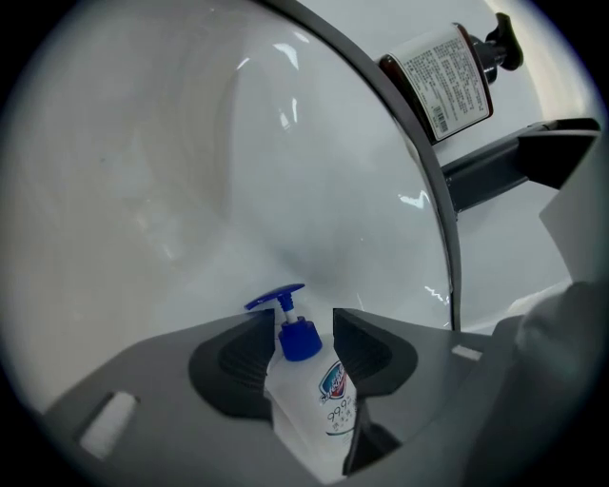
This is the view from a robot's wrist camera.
white sink basin position in the image: (189,170)
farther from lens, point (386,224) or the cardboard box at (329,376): Not in the image
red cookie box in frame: No
depth at point (284,303): 0.102 m
3D dist point (317,165) to point (198,163): 0.073 m
